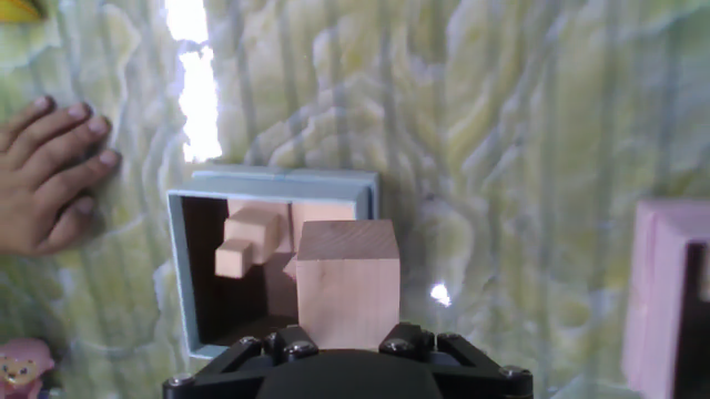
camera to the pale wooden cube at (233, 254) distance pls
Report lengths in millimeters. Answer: About 343 millimeters.
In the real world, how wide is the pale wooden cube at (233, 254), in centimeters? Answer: About 2.4 centimeters.
